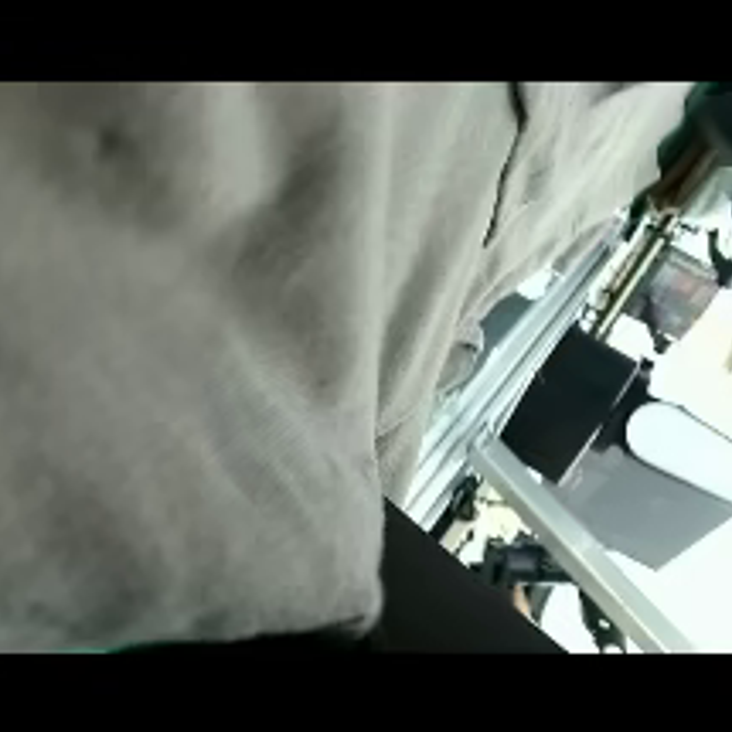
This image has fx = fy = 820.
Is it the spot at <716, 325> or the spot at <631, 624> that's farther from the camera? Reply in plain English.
Comparing the spot at <716, 325> with the spot at <631, 624>, the object at greater depth is the spot at <716, 325>.
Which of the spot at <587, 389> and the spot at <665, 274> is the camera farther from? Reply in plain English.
Between the spot at <587, 389> and the spot at <665, 274>, the object deeper in the scene is the spot at <665, 274>.
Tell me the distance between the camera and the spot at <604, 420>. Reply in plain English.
From the lens, the spot at <604, 420> is about 706 millimetres away.
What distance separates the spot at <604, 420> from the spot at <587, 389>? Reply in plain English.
The segment joining the spot at <604, 420> and the spot at <587, 389> has a length of 30 millimetres.
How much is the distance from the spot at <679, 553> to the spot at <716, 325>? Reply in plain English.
As the crow flies, the spot at <679, 553> to the spot at <716, 325> is 2082 millimetres.
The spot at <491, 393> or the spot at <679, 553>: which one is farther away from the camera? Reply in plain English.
Of the spot at <491, 393> and the spot at <679, 553>, the one sitting further away is the spot at <679, 553>.
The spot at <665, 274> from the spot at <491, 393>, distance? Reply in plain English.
Going straight from the spot at <665, 274> to the spot at <491, 393> covers 2852 millimetres.
